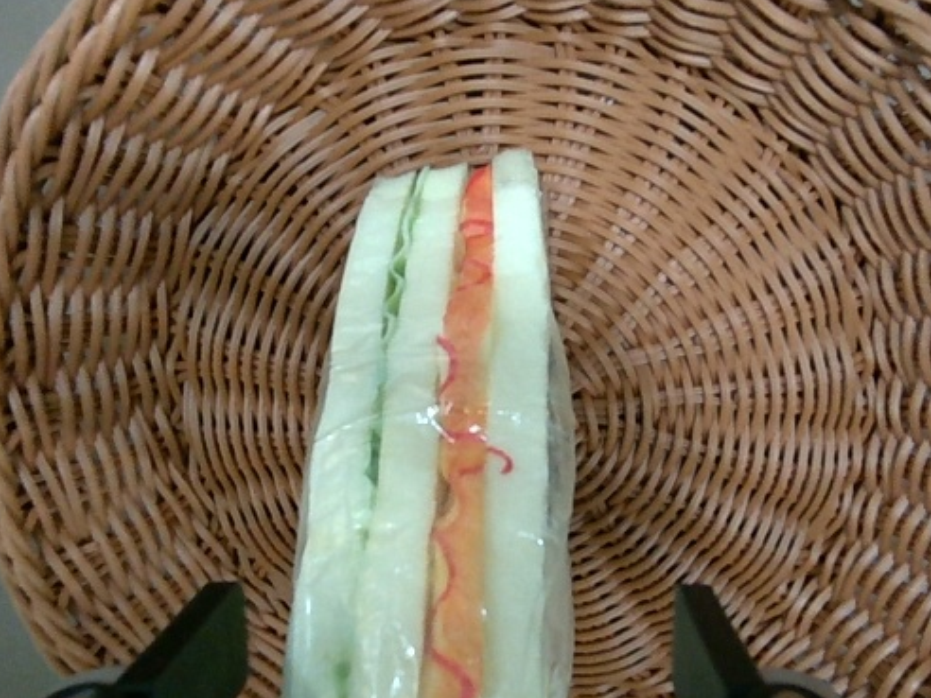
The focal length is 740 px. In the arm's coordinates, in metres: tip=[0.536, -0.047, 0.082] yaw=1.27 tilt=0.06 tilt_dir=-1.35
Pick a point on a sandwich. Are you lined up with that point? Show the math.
Sandwich: pixel (438, 502)
Where the gripper would land: (465, 596)
Offset right in the image ≈ -0.003 m
Offset up in the image ≈ 0.029 m
Image right, in the arm's axes = (cos(yaw), sin(yaw)) = (cos(1.27), sin(1.27)) = (0.296, 0.955)
Image up, in the arm's axes = (-sin(yaw), cos(yaw)) = (-0.955, 0.296)
Move = offset right × image right + offset up × image up = -0.003 × (0.296, 0.955) + 0.029 × (-0.955, 0.296) = (-0.029, 0.006) m
Goal = tip + move = (0.536, -0.047) + (-0.029, 0.006) = (0.507, -0.041) m
Distance to move = √((-0.029)² + 0.006²) = 0.030 m
Lined up (within 0.02 m)? 0.030 ≥ 0.02, so no
